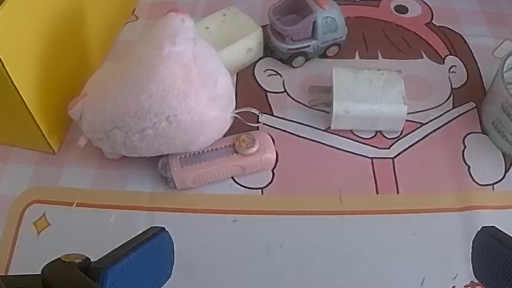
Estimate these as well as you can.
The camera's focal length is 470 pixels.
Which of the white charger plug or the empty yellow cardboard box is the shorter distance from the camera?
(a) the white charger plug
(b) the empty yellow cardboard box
(b) the empty yellow cardboard box

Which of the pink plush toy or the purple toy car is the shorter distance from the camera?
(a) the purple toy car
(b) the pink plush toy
(b) the pink plush toy

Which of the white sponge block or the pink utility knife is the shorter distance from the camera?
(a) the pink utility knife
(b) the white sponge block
(a) the pink utility knife

